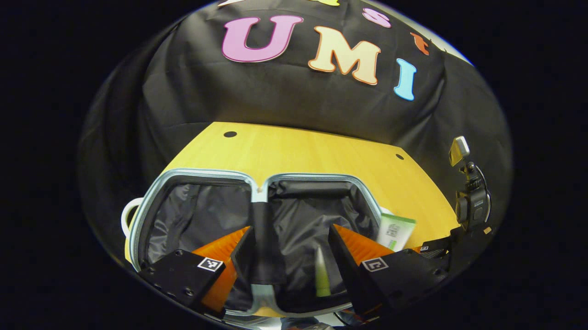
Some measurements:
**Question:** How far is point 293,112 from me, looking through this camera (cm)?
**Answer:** 60.2

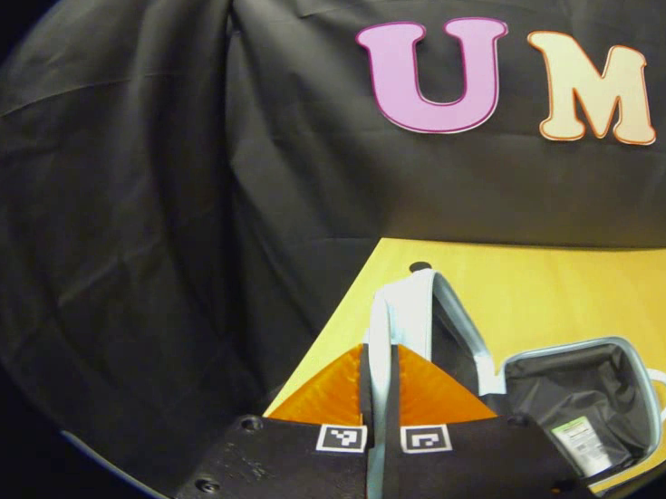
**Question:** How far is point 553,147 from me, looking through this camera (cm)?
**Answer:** 44.8

